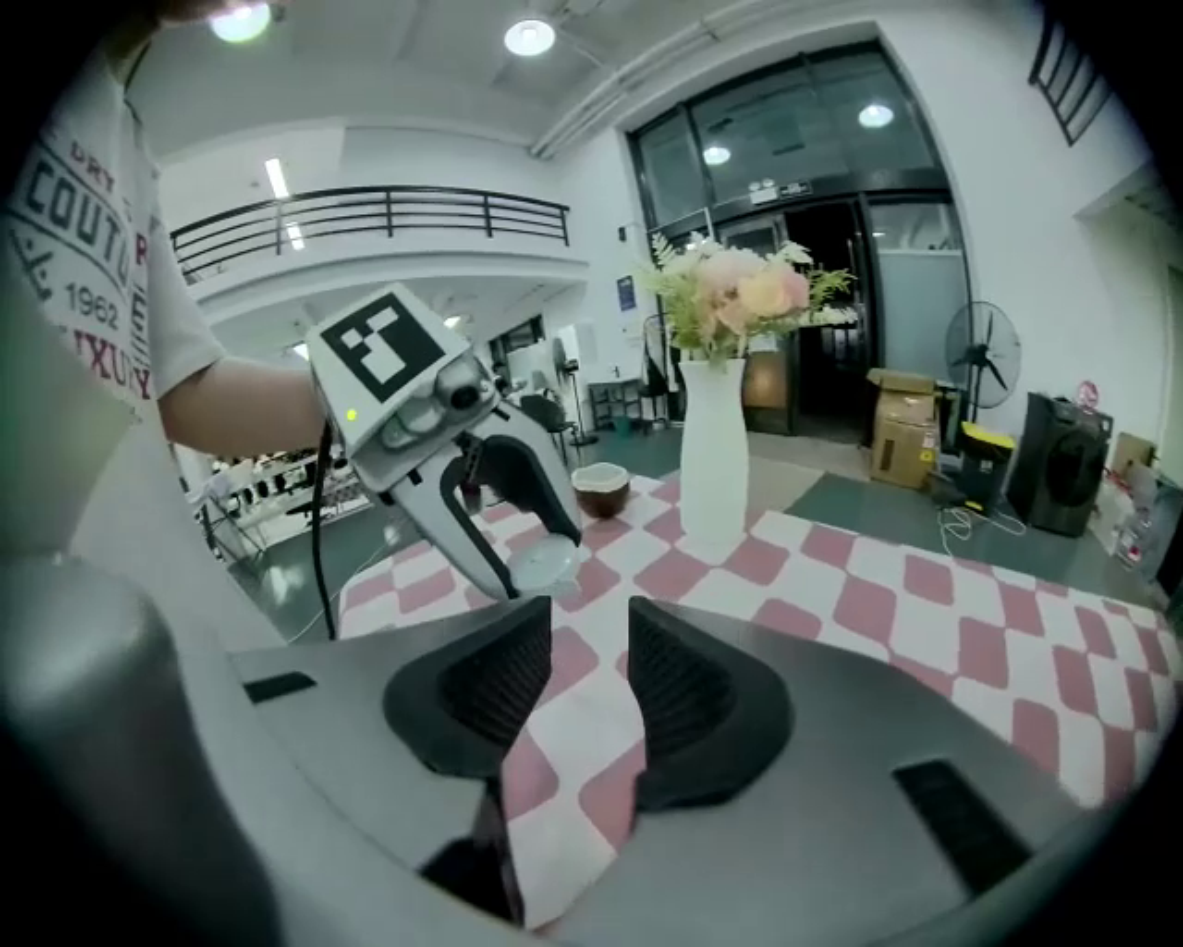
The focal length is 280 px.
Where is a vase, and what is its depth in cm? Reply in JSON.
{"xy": [712, 435], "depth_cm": 32.0}
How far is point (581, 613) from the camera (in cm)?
28.4
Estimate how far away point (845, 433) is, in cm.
243.0
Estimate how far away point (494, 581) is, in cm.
14.9
